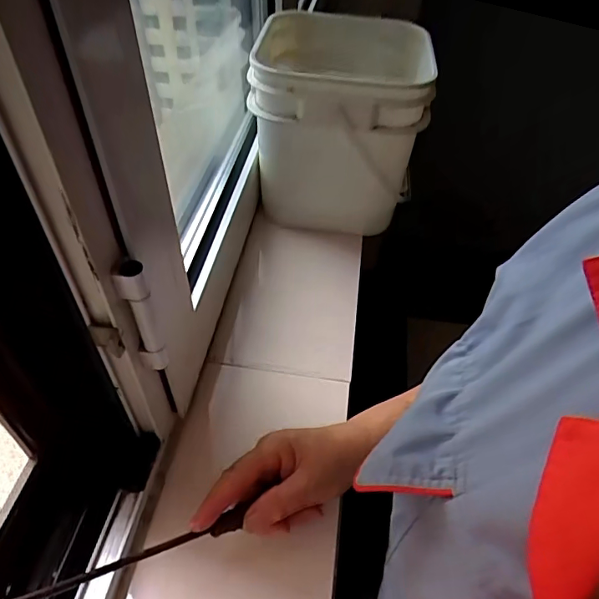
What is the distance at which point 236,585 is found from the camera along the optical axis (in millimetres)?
353

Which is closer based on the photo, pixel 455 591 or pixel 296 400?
pixel 455 591

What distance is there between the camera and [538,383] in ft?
0.791

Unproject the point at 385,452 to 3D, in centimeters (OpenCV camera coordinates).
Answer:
(4.8, 8.6, 27.6)

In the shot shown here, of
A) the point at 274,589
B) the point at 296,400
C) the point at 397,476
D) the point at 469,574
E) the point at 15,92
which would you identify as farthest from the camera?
the point at 296,400

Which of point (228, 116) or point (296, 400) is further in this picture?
point (228, 116)

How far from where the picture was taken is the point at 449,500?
0.817 ft

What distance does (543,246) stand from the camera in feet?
0.932

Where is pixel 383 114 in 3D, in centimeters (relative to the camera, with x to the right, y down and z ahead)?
(8.6, -19.0, 50.5)

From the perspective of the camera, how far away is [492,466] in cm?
23.9

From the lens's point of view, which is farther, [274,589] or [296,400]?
[296,400]

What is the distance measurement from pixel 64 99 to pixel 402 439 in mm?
245

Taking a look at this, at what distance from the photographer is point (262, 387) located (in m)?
0.494

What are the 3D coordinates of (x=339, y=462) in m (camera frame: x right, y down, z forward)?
(0.029, 0.118, 0.358)

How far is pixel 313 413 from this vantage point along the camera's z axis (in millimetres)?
497

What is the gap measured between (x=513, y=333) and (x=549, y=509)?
0.113 metres

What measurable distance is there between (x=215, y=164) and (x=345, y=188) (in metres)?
0.155

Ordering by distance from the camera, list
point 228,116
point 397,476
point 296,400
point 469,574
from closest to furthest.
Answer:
point 469,574 < point 397,476 < point 296,400 < point 228,116

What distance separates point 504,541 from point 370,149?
1.373ft

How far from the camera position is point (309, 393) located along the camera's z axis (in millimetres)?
493

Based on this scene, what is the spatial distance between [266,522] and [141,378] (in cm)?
13.3

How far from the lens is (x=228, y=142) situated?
2.277 ft

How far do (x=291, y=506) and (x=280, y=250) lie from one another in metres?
0.407
